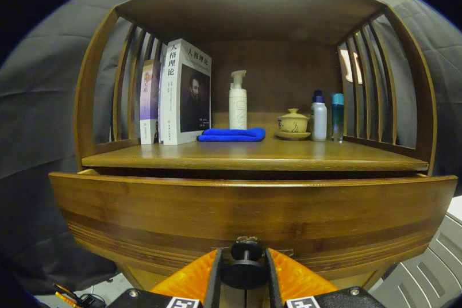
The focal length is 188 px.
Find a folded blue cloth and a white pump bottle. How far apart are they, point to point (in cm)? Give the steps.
Folded blue cloth: pixel (232, 134), depth ≈ 39.6 cm
White pump bottle: pixel (238, 103), depth ≈ 41.7 cm
Offset across the image ≈ 9.6 cm
Depth offset = 41.7 - 39.6 = 2.1 cm
Total distance = √(offset across the image² + depth offset²) = √(9.6² + 2.1²) = 9.8 cm
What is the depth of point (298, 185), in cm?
13.7
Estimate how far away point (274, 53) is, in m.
0.462
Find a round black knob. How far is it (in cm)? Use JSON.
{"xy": [245, 269], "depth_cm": 11.2}
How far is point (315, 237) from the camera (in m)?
0.148
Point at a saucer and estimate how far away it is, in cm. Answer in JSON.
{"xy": [293, 137], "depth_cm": 41.3}
